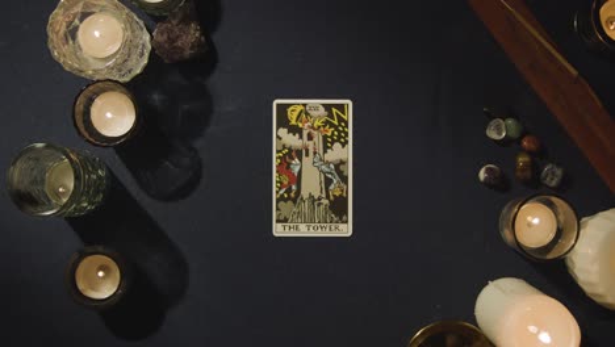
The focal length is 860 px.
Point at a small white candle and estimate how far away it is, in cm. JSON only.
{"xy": [100, 36], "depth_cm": 70.2}
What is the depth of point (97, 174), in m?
0.708
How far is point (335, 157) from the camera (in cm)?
72.4
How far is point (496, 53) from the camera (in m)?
0.726
